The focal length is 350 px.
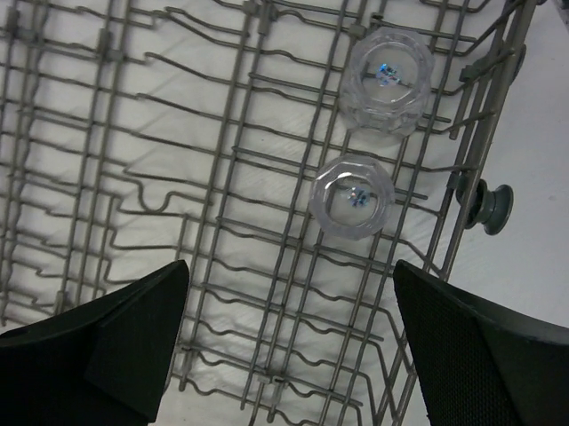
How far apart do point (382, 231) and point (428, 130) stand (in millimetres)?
82

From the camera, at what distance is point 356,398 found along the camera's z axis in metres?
0.29

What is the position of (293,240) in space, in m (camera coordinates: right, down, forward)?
(0.002, 0.018, 0.284)

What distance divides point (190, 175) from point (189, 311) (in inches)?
4.68

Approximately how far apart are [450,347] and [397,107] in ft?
0.45

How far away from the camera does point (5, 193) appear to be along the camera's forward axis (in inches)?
12.45

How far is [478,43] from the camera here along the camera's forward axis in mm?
225

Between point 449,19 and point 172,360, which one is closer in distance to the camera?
point 449,19

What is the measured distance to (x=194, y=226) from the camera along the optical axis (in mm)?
297

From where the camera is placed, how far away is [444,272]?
7.18 inches

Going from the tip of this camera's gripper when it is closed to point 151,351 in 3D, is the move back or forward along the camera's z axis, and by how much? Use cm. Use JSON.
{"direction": "back", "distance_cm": 3.8}

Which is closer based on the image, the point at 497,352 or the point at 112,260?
the point at 497,352

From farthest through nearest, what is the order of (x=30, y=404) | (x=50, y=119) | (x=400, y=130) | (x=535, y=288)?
(x=50, y=119)
(x=535, y=288)
(x=400, y=130)
(x=30, y=404)

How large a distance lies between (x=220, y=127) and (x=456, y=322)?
24.1 cm

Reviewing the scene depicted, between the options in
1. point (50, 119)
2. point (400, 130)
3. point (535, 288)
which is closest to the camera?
point (400, 130)

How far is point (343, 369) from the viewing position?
11.35 inches

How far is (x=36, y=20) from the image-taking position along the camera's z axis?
0.965 feet

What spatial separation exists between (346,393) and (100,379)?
0.25 meters

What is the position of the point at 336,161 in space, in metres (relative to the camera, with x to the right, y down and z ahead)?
(0.026, -0.033, 0.202)

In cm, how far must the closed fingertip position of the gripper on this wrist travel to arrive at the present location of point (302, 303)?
14.6

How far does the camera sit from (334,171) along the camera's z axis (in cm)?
20.1

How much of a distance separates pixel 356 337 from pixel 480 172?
0.17m

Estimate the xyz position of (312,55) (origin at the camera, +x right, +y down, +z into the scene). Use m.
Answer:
(0.016, -0.126, 0.268)

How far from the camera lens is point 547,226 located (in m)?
0.26

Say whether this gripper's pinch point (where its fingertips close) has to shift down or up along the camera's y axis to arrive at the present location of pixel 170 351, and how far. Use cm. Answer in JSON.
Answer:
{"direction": "down", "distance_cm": 3.1}

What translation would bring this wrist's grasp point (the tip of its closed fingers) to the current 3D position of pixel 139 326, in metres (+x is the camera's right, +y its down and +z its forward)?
(-0.044, 0.014, -0.047)

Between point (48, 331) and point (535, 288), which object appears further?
point (535, 288)
